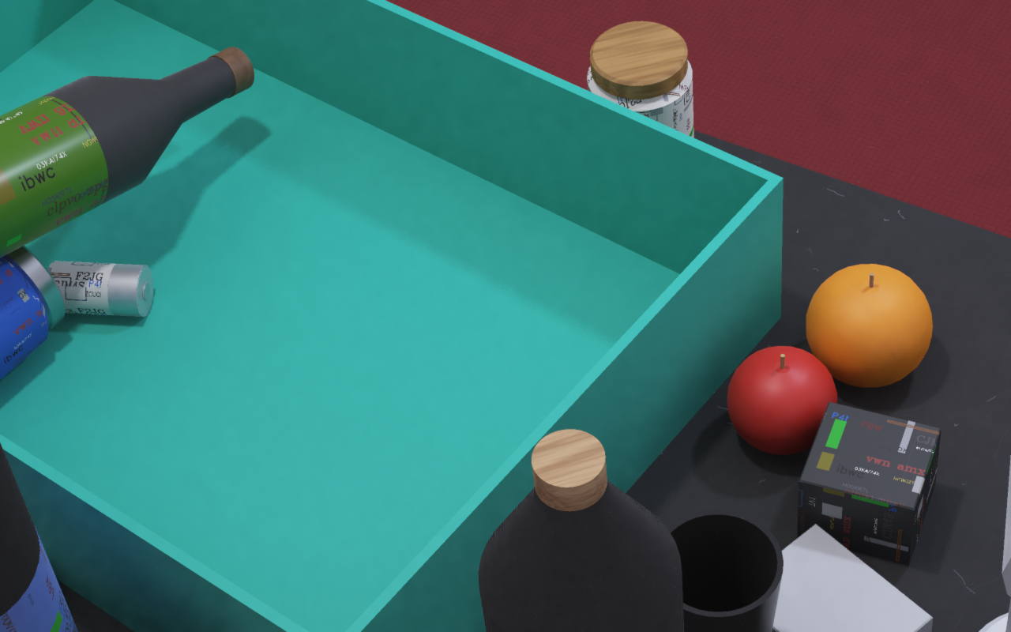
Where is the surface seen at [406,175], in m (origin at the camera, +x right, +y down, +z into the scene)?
(-0.066, -0.094, 1.431)

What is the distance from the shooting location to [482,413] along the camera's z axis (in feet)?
4.218

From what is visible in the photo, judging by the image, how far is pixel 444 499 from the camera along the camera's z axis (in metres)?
1.244

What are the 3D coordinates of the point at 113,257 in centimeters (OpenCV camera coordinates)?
(-25.8, -3.9, 140.2)

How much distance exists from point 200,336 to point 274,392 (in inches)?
2.80

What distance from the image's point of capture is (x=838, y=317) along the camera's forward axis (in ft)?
4.059

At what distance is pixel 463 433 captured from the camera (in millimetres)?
1277

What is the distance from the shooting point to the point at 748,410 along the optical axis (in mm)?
1217

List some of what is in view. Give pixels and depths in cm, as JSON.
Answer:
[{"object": "bottle", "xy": [99, 141], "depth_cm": 129.7}, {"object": "box", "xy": [869, 481], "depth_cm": 116.5}]

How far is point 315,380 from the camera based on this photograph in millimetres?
1315

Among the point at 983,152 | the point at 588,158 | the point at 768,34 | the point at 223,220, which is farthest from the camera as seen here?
the point at 768,34

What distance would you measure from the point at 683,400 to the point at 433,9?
186.3cm

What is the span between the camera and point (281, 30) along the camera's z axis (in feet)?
4.801

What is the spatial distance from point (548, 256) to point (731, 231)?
19.0 centimetres

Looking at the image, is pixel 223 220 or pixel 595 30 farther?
pixel 595 30

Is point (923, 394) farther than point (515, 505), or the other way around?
point (923, 394)

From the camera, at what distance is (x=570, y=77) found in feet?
9.565

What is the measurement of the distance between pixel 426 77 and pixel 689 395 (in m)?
0.289
